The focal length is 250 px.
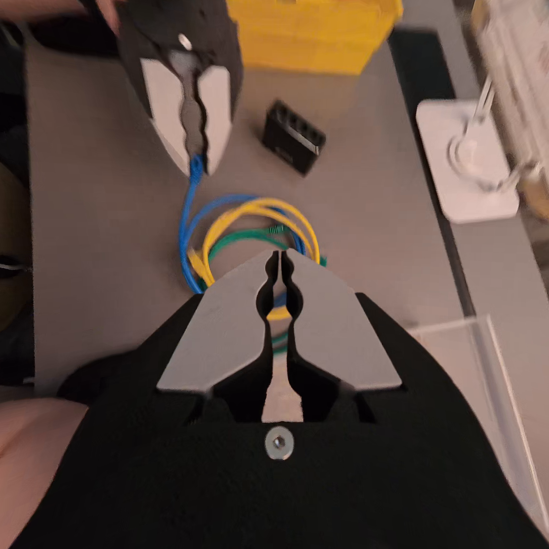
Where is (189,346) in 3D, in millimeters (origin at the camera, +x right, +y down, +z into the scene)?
(-25, 21, 77)

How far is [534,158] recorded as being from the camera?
0.274 m

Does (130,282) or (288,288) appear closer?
(288,288)

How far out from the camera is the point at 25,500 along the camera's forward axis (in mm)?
193

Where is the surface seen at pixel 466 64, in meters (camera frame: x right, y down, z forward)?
(0.385, -0.423, 0.478)

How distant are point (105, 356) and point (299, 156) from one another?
1.172 ft

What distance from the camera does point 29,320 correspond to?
0.408 m

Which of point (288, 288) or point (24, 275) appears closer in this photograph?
point (288, 288)

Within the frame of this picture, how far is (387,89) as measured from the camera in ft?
1.432

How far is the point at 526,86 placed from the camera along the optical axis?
0.277 meters

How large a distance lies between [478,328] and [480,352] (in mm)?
29

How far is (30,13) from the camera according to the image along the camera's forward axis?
294 mm

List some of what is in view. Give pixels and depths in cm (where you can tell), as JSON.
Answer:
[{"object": "clear plastic tray", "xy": [489, 389]}, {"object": "blue cord", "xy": [186, 217]}, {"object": "yellow bin", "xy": [311, 29], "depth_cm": 33.9}, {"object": "switch", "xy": [291, 136], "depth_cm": 32.8}]

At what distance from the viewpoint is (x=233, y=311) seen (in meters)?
0.090

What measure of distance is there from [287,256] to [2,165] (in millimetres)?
523

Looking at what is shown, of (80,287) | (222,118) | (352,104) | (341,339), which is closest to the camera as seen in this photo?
(341,339)

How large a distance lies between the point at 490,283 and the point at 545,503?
0.324 metres

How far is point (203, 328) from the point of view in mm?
83
